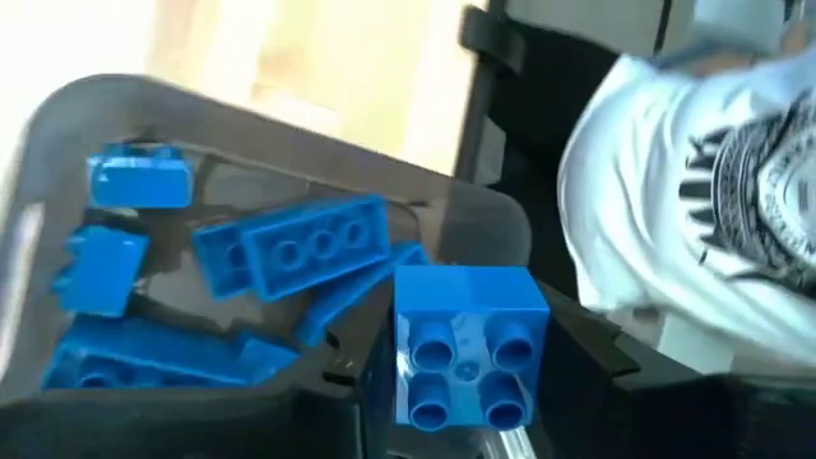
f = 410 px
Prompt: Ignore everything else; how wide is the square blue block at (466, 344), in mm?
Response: 30

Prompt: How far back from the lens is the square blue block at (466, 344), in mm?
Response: 86

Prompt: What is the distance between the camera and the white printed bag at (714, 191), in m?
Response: 0.500

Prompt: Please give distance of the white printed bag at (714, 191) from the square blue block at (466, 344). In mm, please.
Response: 553

